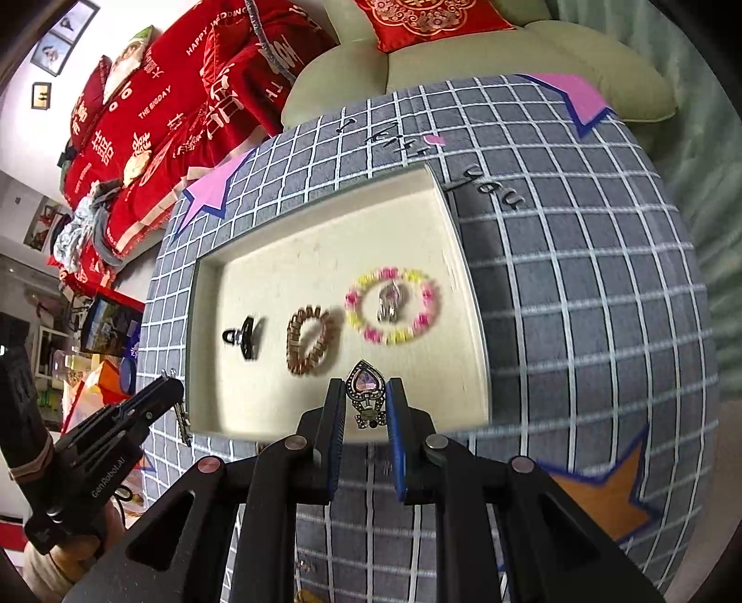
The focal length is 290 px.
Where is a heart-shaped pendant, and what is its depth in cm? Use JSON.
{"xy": [366, 387], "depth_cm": 12.8}
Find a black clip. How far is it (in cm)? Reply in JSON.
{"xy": [243, 336], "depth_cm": 26.6}
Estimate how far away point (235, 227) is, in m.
0.344
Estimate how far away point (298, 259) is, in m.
0.281
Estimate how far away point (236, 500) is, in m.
0.061
